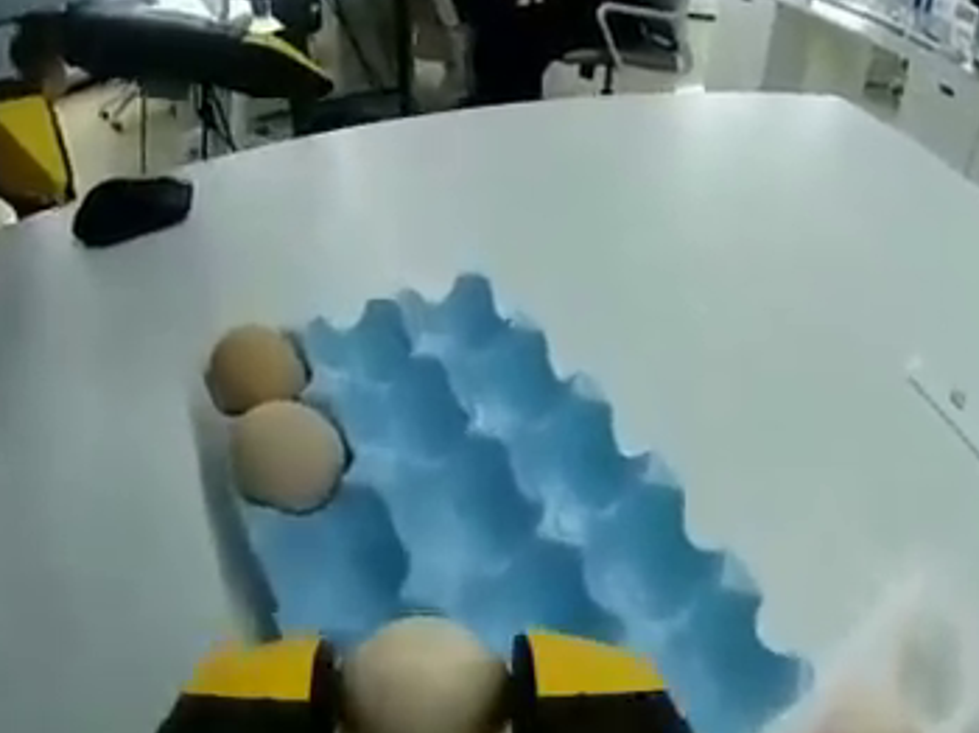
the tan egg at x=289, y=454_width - 4.0 centimetres
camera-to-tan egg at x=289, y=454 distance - 19.4 centimetres
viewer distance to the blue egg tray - 20.3 centimetres
